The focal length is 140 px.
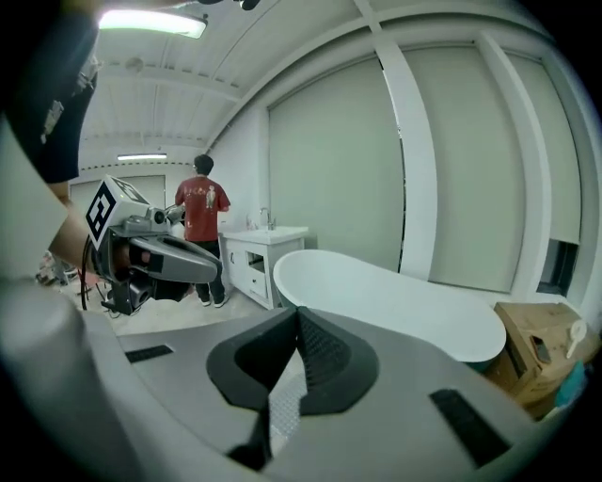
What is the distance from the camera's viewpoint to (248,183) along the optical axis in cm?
189.7

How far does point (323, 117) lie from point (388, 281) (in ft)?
5.297

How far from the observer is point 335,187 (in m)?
1.268

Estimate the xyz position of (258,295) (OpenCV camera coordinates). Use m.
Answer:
(-0.393, 0.537, 1.245)

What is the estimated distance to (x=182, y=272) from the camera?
117mm

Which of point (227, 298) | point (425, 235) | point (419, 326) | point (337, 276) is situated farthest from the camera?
point (227, 298)

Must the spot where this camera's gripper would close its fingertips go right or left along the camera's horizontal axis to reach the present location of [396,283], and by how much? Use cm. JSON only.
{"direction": "right", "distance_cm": 65.4}

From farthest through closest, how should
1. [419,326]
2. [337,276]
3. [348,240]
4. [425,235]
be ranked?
1. [348,240]
2. [337,276]
3. [425,235]
4. [419,326]

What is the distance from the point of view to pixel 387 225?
3.376 feet

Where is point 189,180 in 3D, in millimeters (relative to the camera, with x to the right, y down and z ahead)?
(-1059, -549, 1103)

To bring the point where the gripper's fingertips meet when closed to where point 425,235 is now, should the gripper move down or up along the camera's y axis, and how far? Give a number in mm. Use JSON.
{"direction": "up", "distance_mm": 65}

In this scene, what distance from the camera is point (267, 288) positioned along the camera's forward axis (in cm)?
109.3

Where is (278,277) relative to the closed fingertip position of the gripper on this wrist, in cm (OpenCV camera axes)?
(-10.3, 15.0, 60.3)

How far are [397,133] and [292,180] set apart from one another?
45.35 inches

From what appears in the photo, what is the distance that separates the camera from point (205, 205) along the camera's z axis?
119.5cm

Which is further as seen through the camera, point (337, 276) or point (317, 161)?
point (317, 161)

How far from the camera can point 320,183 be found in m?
1.360

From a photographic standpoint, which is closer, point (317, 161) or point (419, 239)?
point (419, 239)

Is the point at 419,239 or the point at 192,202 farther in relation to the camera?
the point at 192,202

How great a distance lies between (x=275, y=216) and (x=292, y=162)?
0.715 meters

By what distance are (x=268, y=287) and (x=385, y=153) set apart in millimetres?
1416

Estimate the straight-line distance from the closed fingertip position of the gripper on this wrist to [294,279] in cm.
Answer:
81.5

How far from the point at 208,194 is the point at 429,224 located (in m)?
1.806

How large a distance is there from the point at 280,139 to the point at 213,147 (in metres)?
2.434

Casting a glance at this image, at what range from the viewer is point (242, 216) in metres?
2.124

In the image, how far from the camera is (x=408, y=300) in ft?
2.415

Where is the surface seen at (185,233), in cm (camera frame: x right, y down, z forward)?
(-112.6, -3.7, 117.7)
